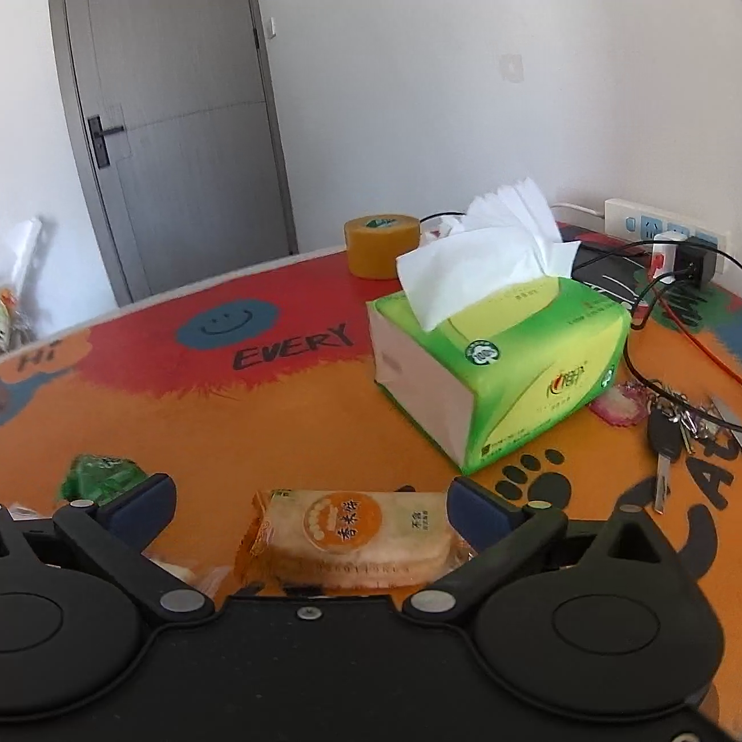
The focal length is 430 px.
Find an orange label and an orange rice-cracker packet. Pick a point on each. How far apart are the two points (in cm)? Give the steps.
Orange label: at (342, 521), depth ≈ 16.0 cm
Orange rice-cracker packet: at (304, 537), depth ≈ 15.7 cm
Gap in the image plane ≈ 1.6 cm
Depth gap = 16.0 - 15.7 = 0.3 cm
Total distance = sqrt(gap in the image plane^2 + depth gap^2) = sqrt(1.6^2 + 0.3^2) = 1.6 cm
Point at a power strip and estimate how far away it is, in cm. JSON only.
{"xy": [628, 220], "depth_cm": 41.0}
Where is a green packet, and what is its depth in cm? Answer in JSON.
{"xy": [101, 480], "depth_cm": 18.9}
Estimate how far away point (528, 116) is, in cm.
55.3
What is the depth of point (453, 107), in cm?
71.0
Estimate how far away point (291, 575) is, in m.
0.16
